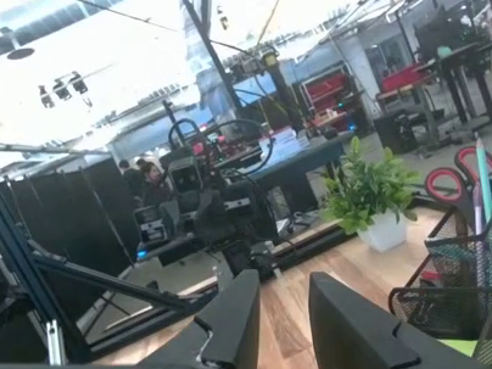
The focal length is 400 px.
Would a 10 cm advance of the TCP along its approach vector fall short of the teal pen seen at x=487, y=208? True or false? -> true
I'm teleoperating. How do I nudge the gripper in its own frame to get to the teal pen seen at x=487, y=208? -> Go 22.3 cm right, 7.3 cm down and 26.9 cm forward.
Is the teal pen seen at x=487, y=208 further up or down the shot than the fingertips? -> In the shot, the teal pen seen at x=487, y=208 appears further up.
